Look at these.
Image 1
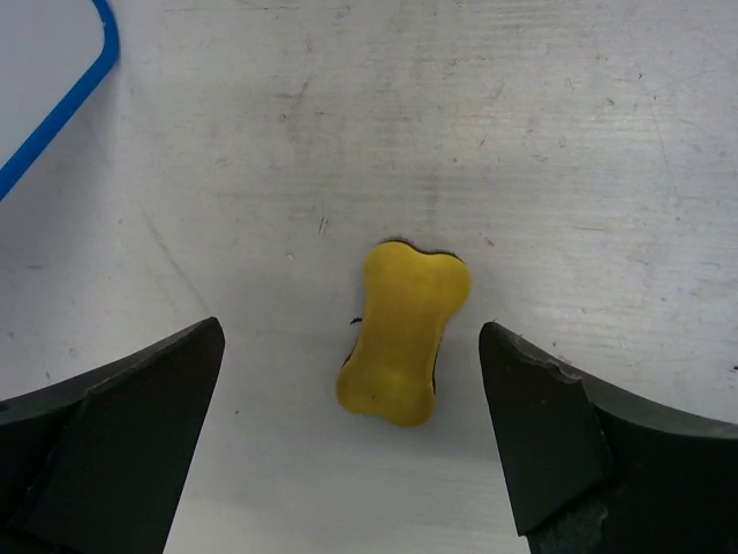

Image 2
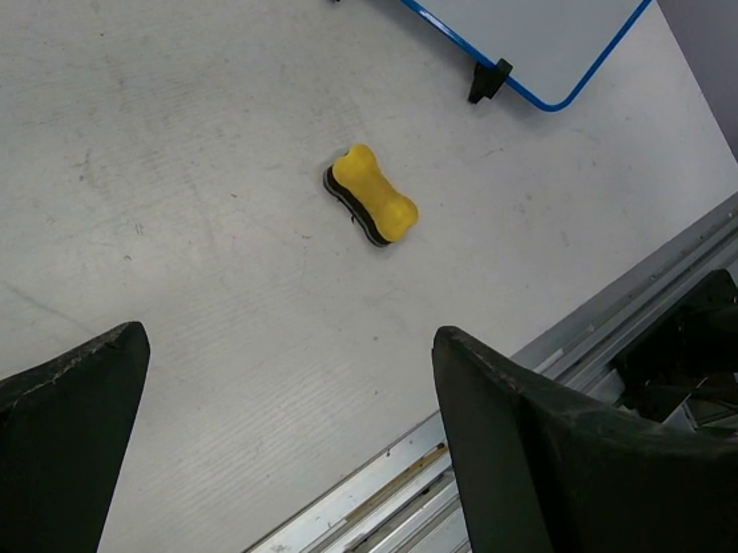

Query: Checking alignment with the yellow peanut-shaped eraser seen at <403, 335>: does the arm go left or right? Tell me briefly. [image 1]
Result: Right, no doubt.
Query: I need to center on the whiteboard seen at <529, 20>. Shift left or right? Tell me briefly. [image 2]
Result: My answer: right.
